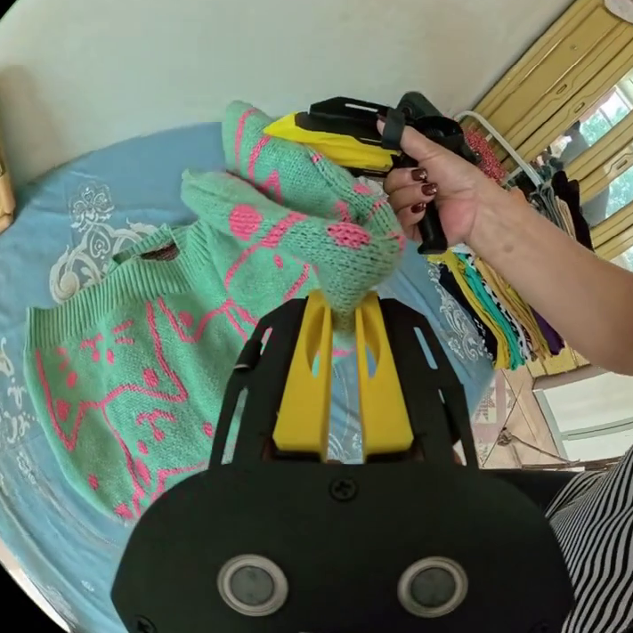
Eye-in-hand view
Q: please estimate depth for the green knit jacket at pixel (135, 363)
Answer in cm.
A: 29.8
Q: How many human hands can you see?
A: One hand
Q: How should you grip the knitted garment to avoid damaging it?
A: Pinch a thick fold of the knit gently and move it slowly so the yarn doesn't snag or stretch.
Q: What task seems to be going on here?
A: A green and pink knitted garment is being handled with two grippers, apparently to fold or arrange it.
